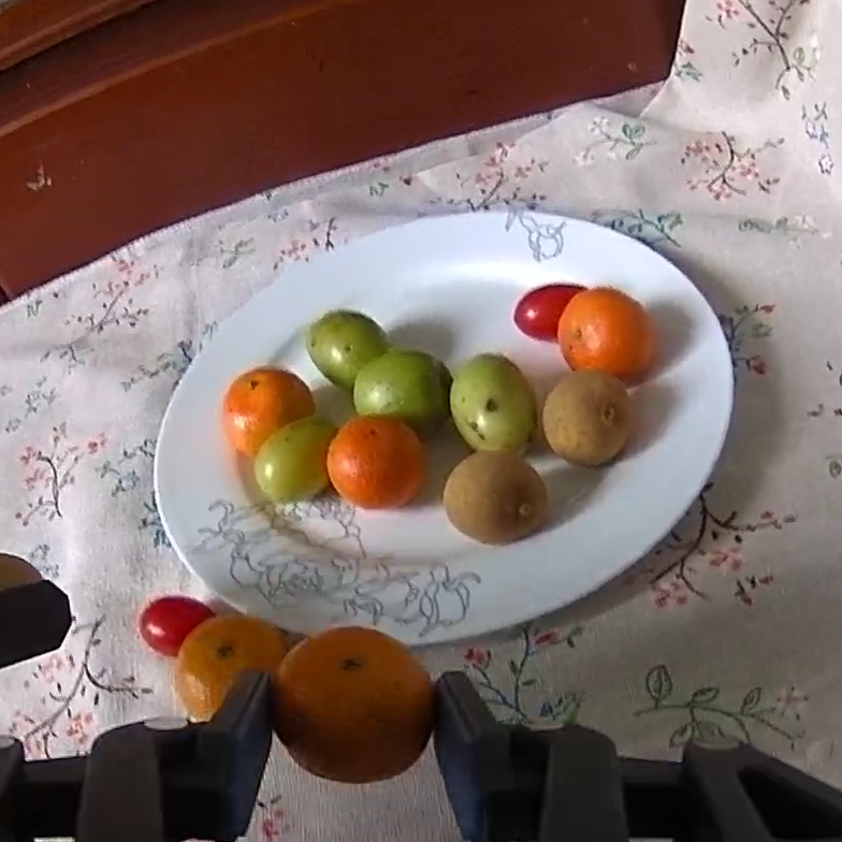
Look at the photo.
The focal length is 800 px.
Question: Is the brown fruit at (493, 498) too wide to fit between the fingers when they open to 1.2 cm?
Answer: Yes.

Question: For the plate at (445, 280) to reach the brown fruit at (493, 498), which depth direction relative to the camera is needed: farther or closer?
Answer: Closer.

Question: Image-space vertical direction needed to move the brown fruit at (493, 498) onto the red cherry tomato at (540, 309): up or down?
Answer: Up.

Question: Which direction on screen, down or up, brings the brown fruit at (493, 498) to the plate at (445, 280)?
Answer: Up.

